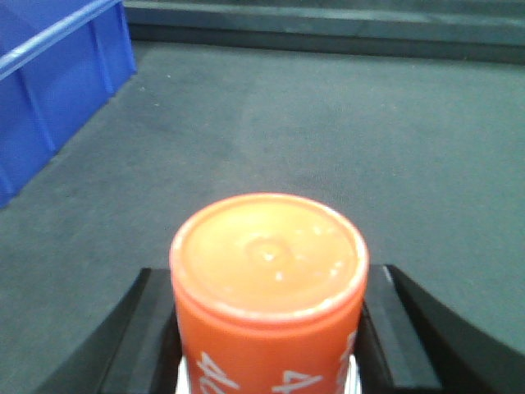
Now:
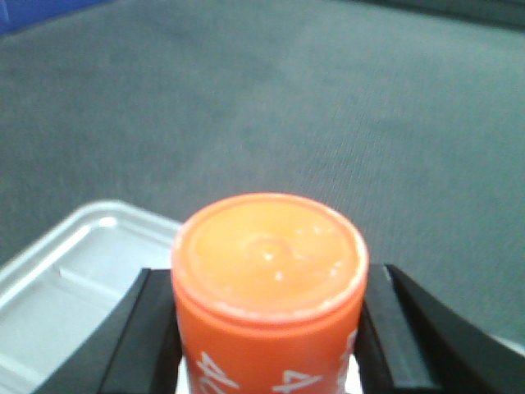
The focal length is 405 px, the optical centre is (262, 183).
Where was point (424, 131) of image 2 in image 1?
[325, 179]
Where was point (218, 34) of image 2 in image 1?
[189, 119]
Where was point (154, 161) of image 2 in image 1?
hidden
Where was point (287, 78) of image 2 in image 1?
[241, 152]
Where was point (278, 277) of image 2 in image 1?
moved
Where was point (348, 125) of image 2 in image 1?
[280, 185]
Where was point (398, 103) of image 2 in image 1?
[311, 158]
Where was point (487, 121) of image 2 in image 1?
[364, 162]
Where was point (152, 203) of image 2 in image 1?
hidden
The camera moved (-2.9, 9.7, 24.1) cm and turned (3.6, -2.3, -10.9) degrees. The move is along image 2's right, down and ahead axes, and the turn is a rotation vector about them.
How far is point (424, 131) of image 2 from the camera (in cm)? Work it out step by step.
Same point in image 1: (325, 179)
Lens distortion: small
Corrected for the turn = (325, 179) rotated by (-3.6, 2.3, 10.9) degrees = (339, 218)
Disparity in y = 218 - 131 = 87 px
Pixels from centre = 218 - 183 = 35 px
Depth = (focal length × move down - pixels from centre × move ahead) / disparity = (405 × 9.7 - 35 × 24.1) / 87 = (3928.5 - 843.5) / 87 = 3085 / 87 = 35.5 cm
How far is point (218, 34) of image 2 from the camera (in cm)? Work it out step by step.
Same point in image 1: (189, 119)
Lens distortion: small
Corrected for the turn = (189, 119) rotated by (-3.6, 2.3, 10.9) degrees = (217, 134)
Disparity in y = 134 - 34 = 100 px
Pixels from centre = 134 - 183 = -49 px
Depth = (focal length × move down - pixels from centre × move ahead) / disparity = (405 × 9.7 - (-49) × 24.1) / 100 = (3928.5 - (-1180.9)) / 100 = 5109.4 / 100 = 51.1 cm
